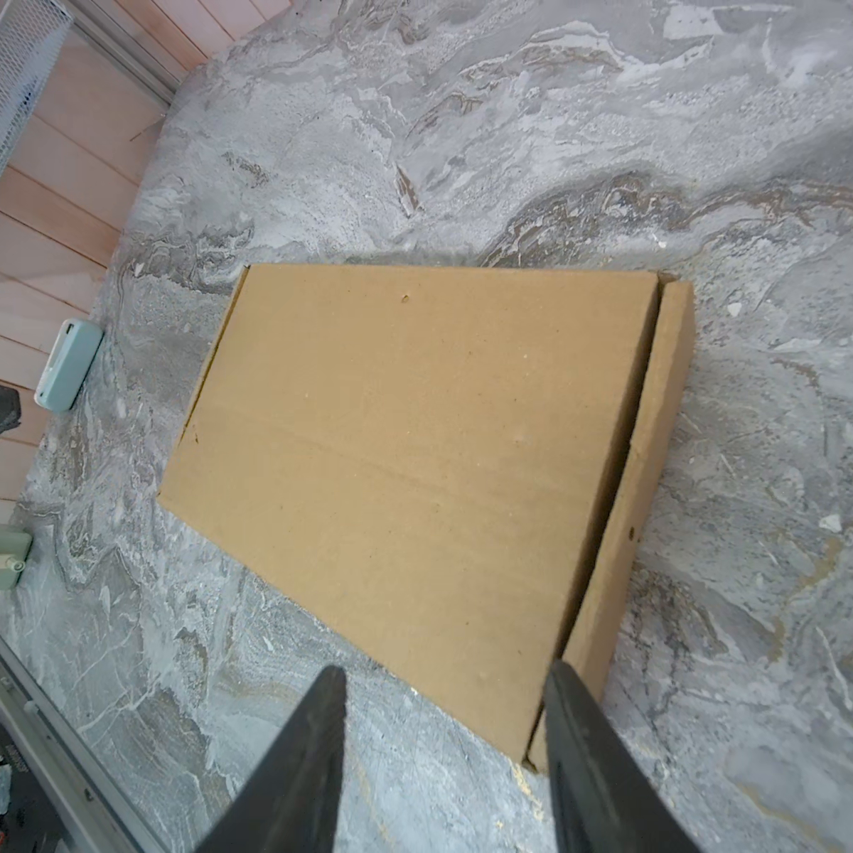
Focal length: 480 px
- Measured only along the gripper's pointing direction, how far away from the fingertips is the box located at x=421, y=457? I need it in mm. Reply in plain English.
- The axial distance from the jaws to the box located at x=421, y=457 is 114 mm.
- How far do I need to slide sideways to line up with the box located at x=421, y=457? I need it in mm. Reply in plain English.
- To line the gripper up with the box located at x=421, y=457, it needs to move 7 mm to the left.
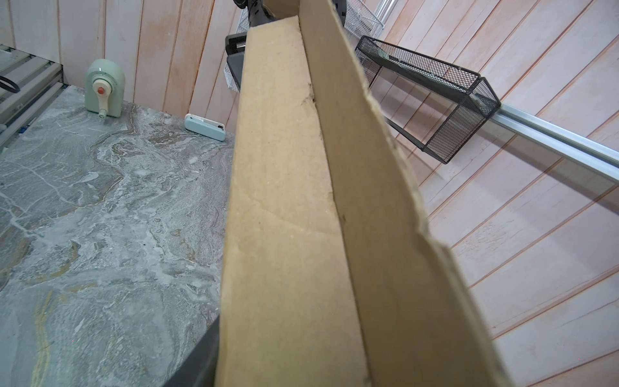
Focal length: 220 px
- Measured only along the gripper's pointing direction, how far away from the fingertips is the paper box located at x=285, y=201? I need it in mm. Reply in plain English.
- The axial distance from the jaws to the paper box located at x=285, y=201 is 16 mm.
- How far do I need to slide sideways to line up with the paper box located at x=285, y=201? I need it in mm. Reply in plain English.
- To line the gripper up with the paper box located at x=285, y=201, it needs to move 3 mm to the left.
